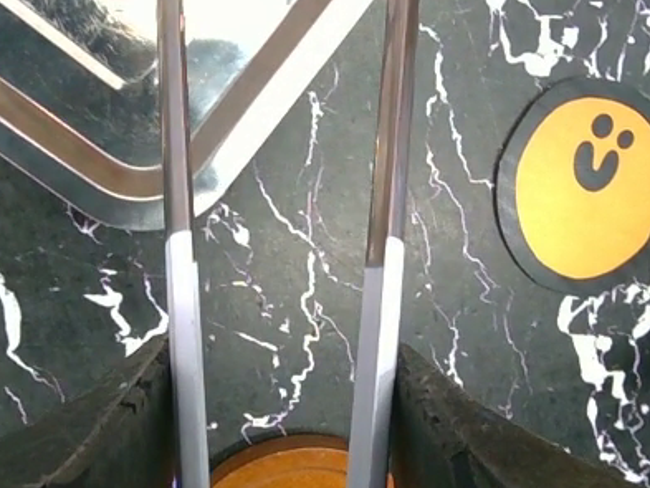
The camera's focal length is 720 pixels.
1. Which one's further back, the surface at (525, 113) or the surface at (47, 473)?
surface at (525, 113)
2. please estimate depth for the surface at (98, 204)
Use millimetres.
252
3. Which is farther away in this picture, the surface at (371, 58) or the surface at (376, 382)?
surface at (371, 58)
4. Please compare the surface at (359, 296) and the surface at (37, 47) and say which is nearer to the camera.
surface at (37, 47)
5. For the log: distance between the surface at (371, 58) and the surface at (47, 473)? Use millimetres.
220
